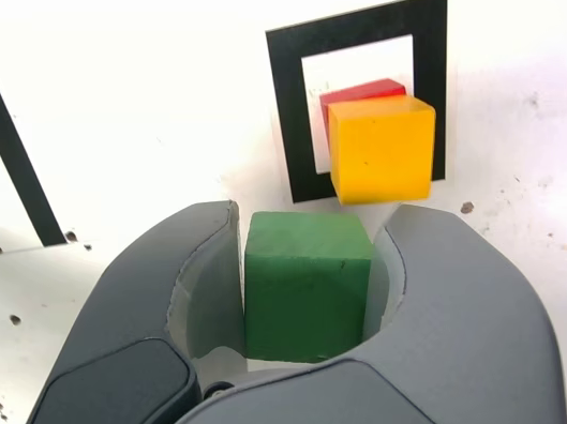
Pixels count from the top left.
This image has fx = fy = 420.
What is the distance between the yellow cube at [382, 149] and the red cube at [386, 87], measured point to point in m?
Approx. 0.056 m.
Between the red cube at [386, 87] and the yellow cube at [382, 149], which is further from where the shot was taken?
The red cube.
